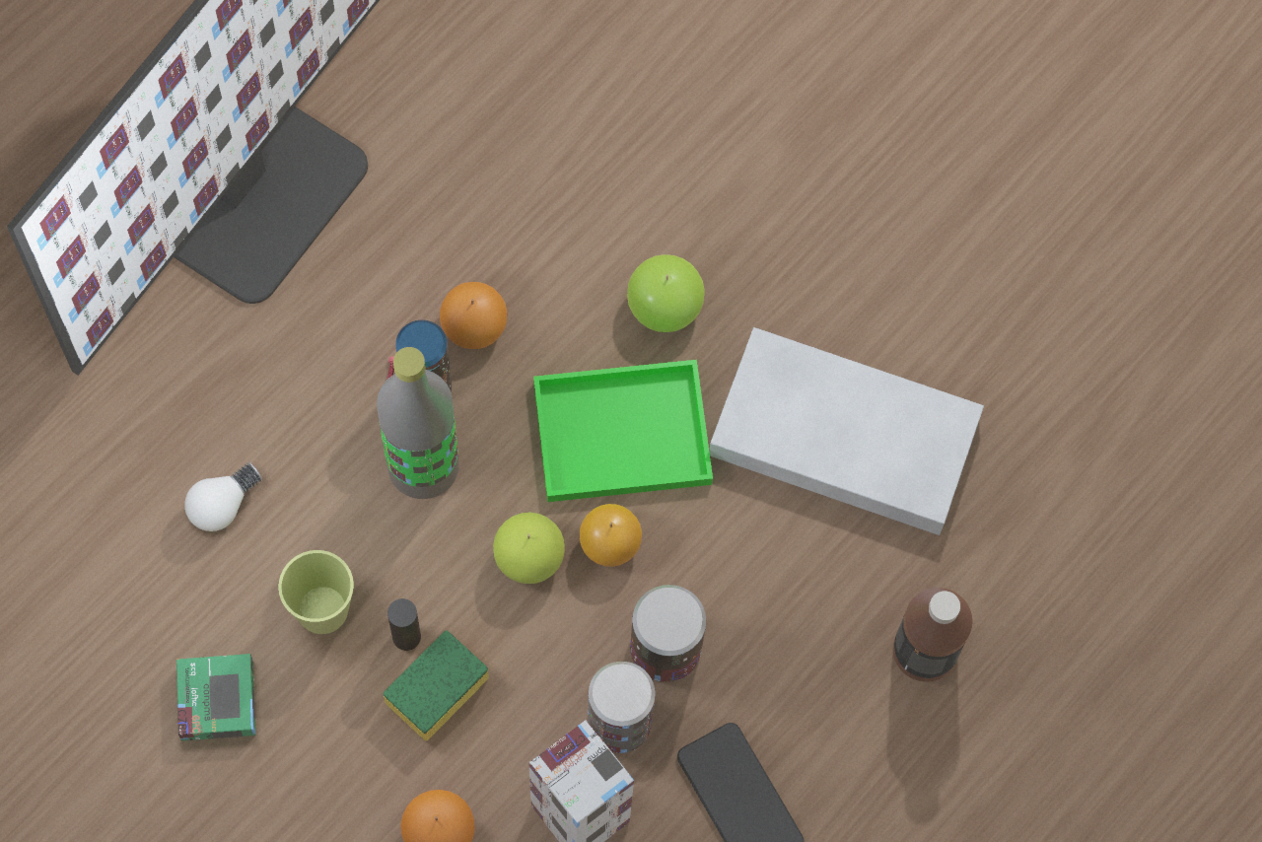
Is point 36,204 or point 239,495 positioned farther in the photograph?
point 239,495

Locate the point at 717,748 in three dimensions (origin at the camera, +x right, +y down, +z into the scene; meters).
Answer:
(0.088, 0.336, 2.882)

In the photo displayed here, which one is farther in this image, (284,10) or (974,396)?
(974,396)

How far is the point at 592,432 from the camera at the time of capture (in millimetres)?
3004

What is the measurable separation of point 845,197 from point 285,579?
2.482 feet

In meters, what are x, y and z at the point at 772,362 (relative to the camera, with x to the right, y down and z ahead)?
(0.151, -0.062, 2.997)

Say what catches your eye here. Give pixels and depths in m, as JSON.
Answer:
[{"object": "monitor", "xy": [195, 169], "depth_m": 2.880}]

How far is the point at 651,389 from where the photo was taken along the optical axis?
3022 mm

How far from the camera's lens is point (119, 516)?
2.96m

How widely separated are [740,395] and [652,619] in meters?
0.29

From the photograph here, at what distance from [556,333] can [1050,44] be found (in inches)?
25.97

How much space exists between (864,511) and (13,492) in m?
0.90

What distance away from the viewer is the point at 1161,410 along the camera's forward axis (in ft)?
9.94

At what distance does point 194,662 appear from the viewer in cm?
288.3

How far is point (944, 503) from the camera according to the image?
2.95 meters

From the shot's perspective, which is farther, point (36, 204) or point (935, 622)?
point (935, 622)

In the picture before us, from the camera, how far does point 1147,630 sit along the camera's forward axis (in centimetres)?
294.5

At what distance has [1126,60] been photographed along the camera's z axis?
3.18 metres
